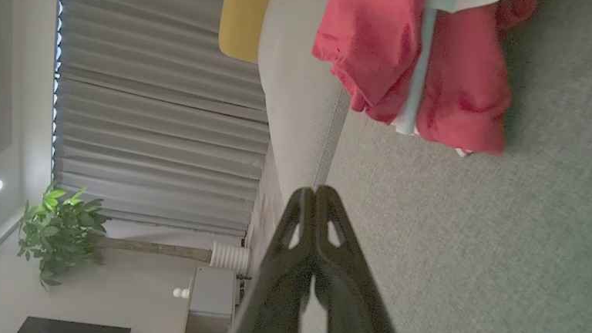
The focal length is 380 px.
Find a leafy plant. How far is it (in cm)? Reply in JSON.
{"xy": [61, 223], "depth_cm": 303.8}
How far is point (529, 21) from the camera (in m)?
0.16
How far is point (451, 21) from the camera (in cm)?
15.9
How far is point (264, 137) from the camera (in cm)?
390.4
